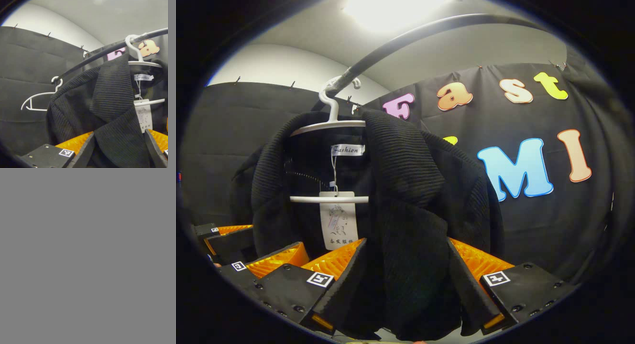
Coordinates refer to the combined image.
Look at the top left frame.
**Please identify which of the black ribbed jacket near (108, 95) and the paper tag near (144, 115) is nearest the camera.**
The black ribbed jacket is nearer the lens.

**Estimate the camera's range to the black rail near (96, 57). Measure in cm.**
Its depth is about 30.3cm.

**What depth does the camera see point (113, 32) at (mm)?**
Somewhere near 2006mm.

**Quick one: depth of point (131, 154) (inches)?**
Approximately 3.5in.

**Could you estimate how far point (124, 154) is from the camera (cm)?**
Its depth is about 9.3cm.

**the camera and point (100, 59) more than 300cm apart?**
No

